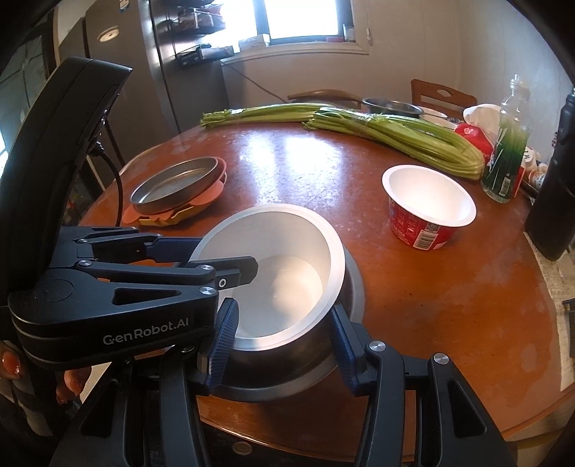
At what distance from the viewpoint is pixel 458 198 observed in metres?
0.188

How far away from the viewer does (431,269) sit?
18.5 cm

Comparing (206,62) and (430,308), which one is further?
(206,62)

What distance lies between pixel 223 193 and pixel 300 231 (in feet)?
0.648

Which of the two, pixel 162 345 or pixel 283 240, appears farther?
pixel 283 240

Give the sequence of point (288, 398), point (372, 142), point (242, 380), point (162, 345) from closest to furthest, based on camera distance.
point (162, 345), point (242, 380), point (288, 398), point (372, 142)

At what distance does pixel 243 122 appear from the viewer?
56.8 centimetres

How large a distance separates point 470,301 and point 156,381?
0.802ft

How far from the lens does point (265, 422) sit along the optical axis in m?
0.116

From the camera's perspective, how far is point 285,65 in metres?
1.033

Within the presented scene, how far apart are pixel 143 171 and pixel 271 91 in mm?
1130

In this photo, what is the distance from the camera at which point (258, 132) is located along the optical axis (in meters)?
0.497

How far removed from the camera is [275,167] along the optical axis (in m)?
0.349

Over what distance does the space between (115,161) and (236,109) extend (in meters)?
0.894

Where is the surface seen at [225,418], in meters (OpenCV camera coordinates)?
(-0.042, 0.124, 0.119)

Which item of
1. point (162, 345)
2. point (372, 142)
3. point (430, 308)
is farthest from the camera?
point (372, 142)

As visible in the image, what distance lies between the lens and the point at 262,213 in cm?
16.0

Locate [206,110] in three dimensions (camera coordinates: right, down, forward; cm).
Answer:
(-44.8, -78.4, 105.3)

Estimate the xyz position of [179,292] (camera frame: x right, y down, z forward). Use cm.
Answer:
(-3.9, 1.7, 7.5)

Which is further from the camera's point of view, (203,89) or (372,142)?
(203,89)

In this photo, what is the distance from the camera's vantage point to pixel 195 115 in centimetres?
98.1

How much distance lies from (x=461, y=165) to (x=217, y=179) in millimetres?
391

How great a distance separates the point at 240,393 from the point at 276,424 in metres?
0.050
